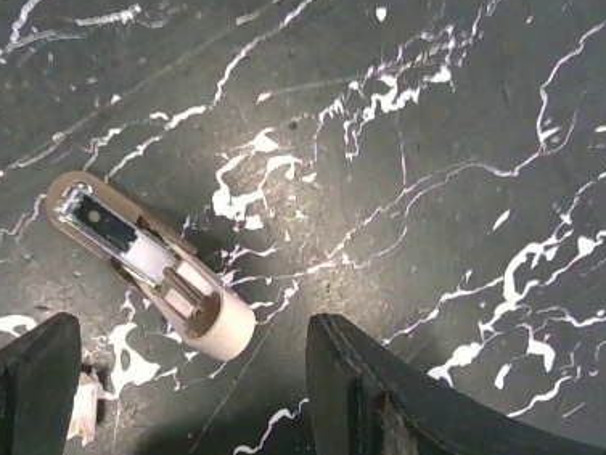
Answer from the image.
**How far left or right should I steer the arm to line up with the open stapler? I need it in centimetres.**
left by 2.1 centimetres

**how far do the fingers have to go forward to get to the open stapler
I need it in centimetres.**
about 7.7 centimetres

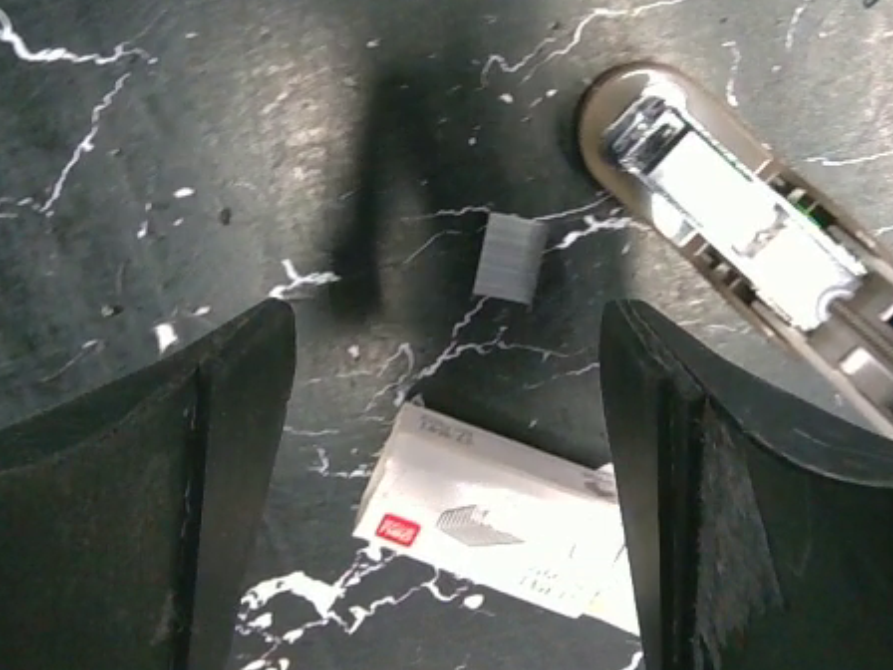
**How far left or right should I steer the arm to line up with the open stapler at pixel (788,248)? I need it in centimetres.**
right by 6.5 centimetres

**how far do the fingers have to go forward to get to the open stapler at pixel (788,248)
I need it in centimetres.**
about 0.8 centimetres

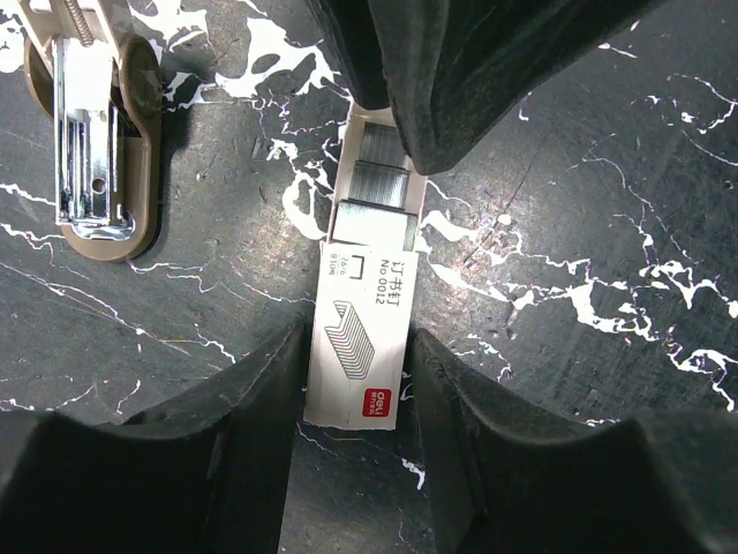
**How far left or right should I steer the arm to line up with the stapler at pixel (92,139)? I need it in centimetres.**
left by 7.5 centimetres

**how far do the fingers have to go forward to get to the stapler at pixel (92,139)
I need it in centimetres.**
about 3.1 centimetres

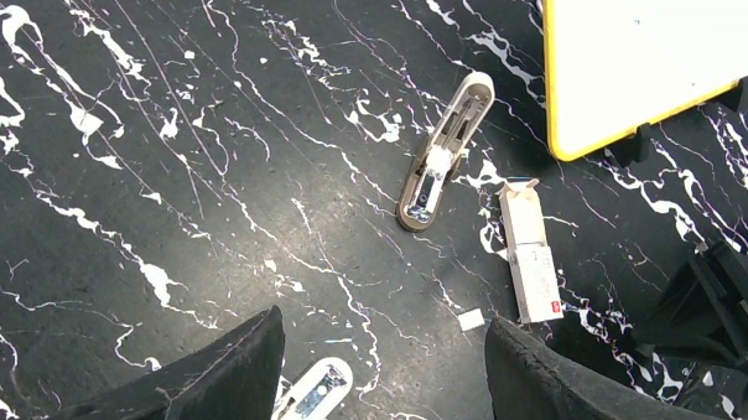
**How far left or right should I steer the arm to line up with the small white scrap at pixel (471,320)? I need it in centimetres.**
right by 6.2 centimetres

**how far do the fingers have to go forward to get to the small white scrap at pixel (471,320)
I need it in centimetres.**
about 11.5 centimetres

